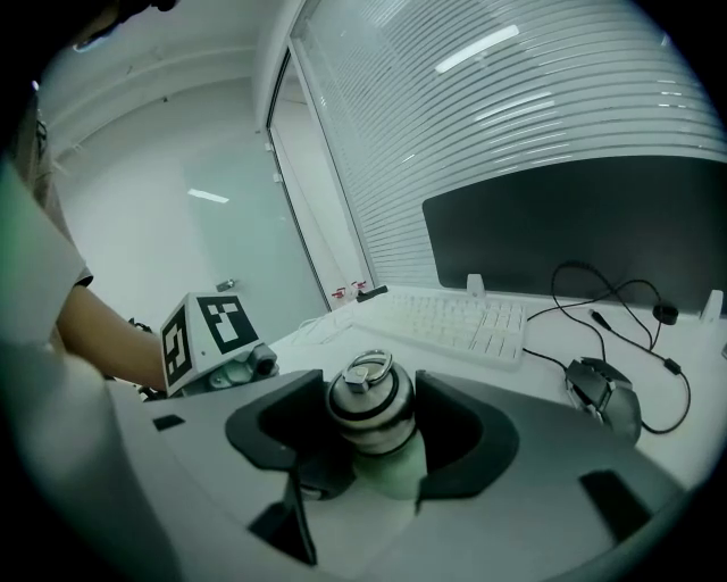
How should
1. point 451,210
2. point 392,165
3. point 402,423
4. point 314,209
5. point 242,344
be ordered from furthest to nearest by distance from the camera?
point 314,209 > point 392,165 > point 451,210 > point 242,344 > point 402,423

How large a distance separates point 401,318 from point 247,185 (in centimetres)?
169.4

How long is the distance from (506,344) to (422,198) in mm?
408

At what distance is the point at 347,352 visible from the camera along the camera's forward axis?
1.138 feet

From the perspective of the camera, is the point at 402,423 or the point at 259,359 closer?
the point at 402,423

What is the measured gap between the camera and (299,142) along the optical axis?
149.3cm

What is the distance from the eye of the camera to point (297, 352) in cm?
40.8

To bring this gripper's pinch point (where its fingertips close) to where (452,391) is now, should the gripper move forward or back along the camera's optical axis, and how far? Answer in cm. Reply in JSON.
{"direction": "back", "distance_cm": 4.7}

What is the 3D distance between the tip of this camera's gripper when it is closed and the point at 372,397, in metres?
0.031

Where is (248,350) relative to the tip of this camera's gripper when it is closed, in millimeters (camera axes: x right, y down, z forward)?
(-95, 0, 20)

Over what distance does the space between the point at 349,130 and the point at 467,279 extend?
2.142 feet

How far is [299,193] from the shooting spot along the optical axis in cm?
161.0

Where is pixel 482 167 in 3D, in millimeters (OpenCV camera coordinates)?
(248, -261, 281)

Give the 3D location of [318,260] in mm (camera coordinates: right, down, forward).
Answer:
(-522, -313, 1832)

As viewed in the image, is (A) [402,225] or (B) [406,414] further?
(A) [402,225]

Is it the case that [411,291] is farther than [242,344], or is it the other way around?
[411,291]

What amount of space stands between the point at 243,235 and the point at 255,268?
304 mm

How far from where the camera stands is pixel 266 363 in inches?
5.55

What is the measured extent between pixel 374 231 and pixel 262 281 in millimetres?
1211

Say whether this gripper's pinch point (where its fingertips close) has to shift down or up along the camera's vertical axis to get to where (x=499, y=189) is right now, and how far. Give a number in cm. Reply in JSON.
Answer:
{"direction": "up", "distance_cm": 24.0}

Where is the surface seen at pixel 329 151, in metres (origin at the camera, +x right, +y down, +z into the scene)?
(-0.158, -0.600, 0.624)

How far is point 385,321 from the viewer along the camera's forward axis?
401mm

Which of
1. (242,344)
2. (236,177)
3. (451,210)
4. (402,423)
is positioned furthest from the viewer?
(236,177)

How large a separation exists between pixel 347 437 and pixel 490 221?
1.309ft

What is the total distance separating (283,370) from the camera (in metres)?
0.351

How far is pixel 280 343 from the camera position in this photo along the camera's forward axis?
1.614 ft

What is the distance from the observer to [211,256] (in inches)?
45.58
